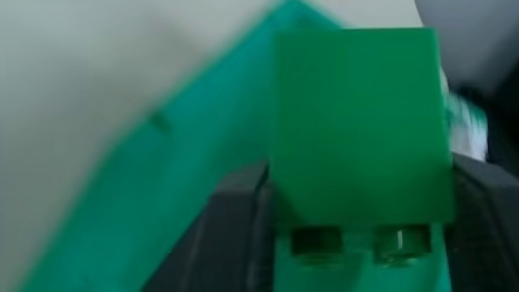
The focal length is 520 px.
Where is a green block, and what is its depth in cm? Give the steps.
Pixel: (361, 127)
Edges: (355, 28), (362, 230)
Apparent size = sqrt((362 - 355)**2 + (230 - 28)**2) = 202 px
True size ~ 3.7 cm
Distance from the camera = focal length * true size / apparent size = 520 * 3.7 / 202 = 9.5 cm
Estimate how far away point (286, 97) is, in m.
0.093
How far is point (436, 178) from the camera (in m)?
0.088
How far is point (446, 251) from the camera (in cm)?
9.2
